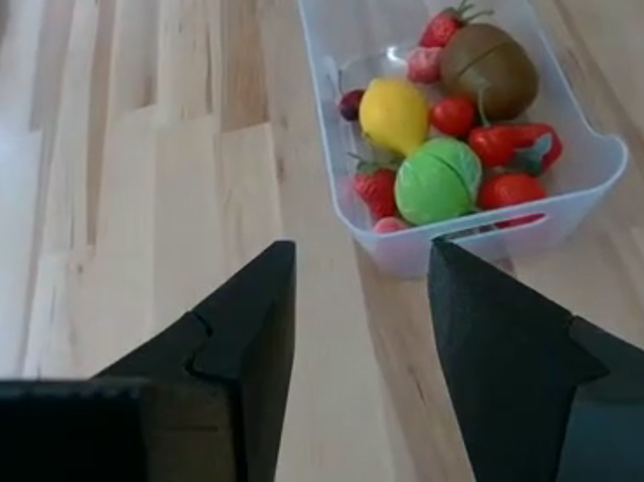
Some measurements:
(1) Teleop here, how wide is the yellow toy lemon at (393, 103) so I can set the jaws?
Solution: 4.3 cm or so.
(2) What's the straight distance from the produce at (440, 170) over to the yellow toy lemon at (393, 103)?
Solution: Just about 6.2 cm.
